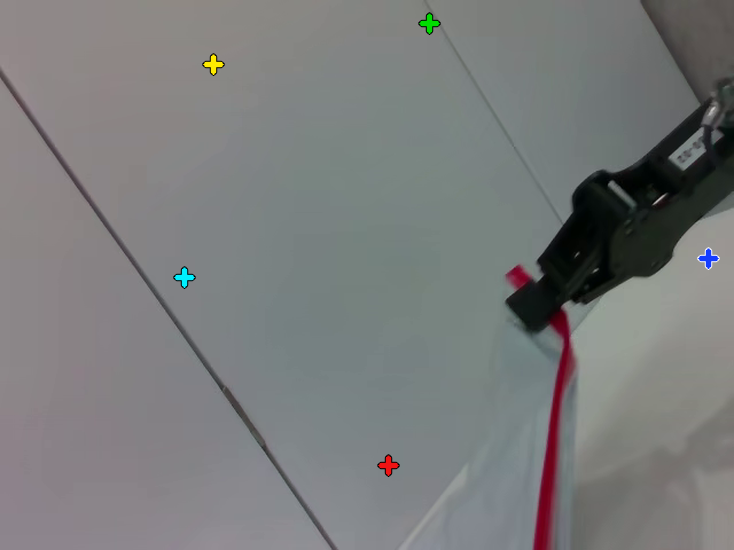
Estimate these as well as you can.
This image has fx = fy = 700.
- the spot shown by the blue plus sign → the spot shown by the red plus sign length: 17 inches
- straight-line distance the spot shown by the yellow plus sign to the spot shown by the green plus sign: 9 inches
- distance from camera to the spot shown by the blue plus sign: 29 inches
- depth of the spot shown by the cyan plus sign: 17 inches
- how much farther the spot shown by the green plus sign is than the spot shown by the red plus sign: 5 inches
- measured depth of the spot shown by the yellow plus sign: 19 inches
